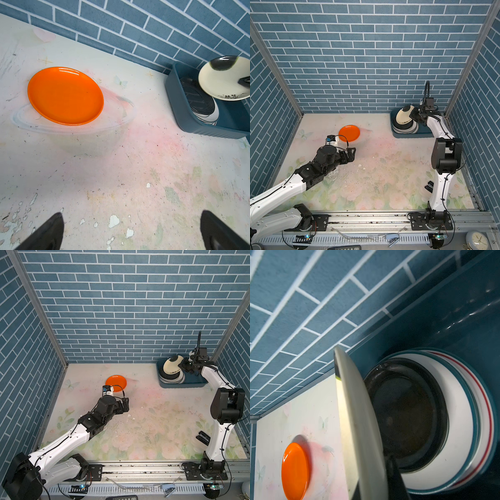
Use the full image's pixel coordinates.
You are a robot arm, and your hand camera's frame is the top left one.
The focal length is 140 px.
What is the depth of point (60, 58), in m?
0.368
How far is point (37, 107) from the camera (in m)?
0.264
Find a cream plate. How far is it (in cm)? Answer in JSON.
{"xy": [220, 81], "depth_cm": 40.4}
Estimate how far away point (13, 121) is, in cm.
25.4
